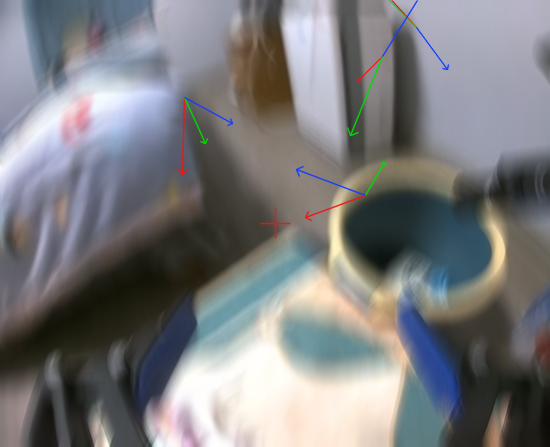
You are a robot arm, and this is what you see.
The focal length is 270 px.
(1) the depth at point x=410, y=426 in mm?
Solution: Depth: 178 mm.
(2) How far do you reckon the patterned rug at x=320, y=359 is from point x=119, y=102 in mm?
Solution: About 487 mm, straight-line.
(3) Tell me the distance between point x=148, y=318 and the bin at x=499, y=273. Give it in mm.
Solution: It's about 741 mm.
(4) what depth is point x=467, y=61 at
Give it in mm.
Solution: Depth: 482 mm.
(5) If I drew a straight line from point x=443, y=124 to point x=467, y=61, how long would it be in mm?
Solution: Somewhere around 242 mm.
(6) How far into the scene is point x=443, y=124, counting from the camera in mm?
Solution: About 685 mm from the camera.
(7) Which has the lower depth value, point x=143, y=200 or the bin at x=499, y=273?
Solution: The bin at x=499, y=273 is the nearer one.
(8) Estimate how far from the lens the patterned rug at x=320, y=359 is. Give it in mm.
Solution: Looks like 258 mm.
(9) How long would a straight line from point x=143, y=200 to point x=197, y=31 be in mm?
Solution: About 2699 mm apart.
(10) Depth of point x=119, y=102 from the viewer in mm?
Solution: I'd estimate 363 mm.
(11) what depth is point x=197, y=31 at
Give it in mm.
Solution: 2137 mm or so.
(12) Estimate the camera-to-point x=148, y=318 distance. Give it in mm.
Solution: Approximately 611 mm.
